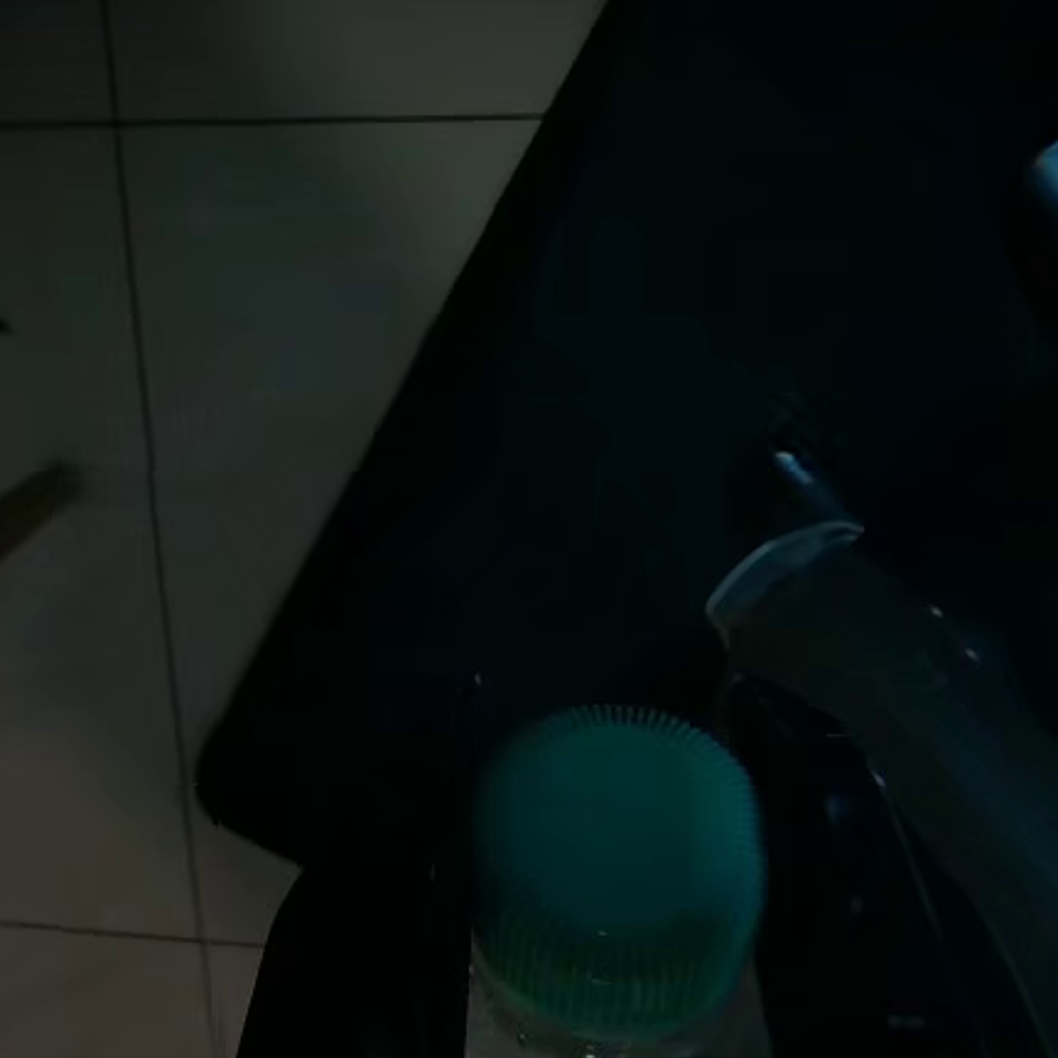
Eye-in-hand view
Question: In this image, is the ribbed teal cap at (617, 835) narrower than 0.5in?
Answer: no

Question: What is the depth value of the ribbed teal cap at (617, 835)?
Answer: 3in

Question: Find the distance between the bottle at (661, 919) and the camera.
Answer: 3in

